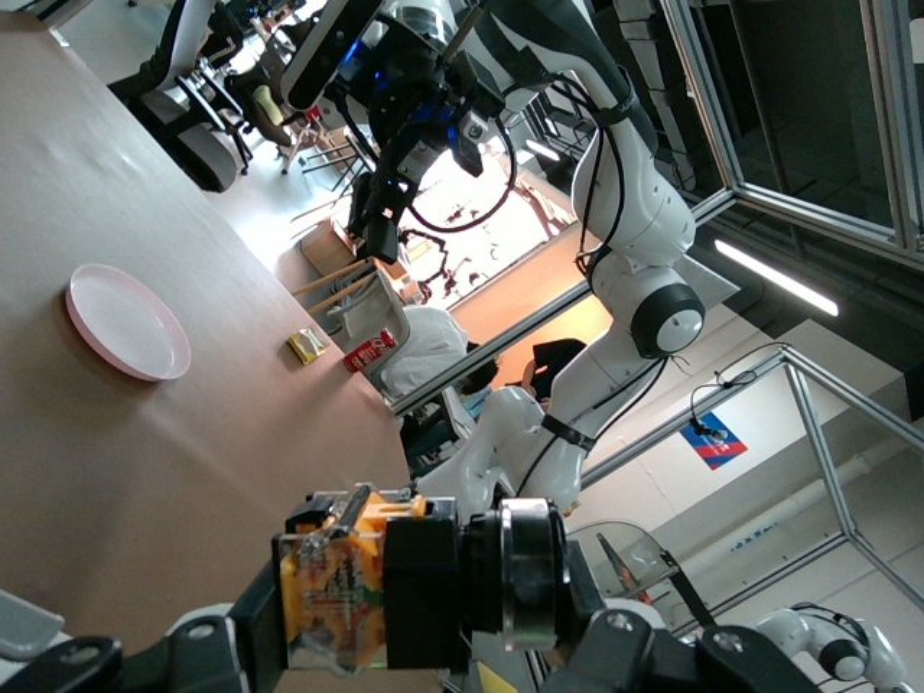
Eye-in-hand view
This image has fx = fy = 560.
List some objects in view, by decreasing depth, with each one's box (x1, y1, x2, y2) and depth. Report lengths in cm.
- red soda can: [342, 329, 397, 372], 156.8 cm
- pink plate: [66, 264, 191, 381], 77.2 cm

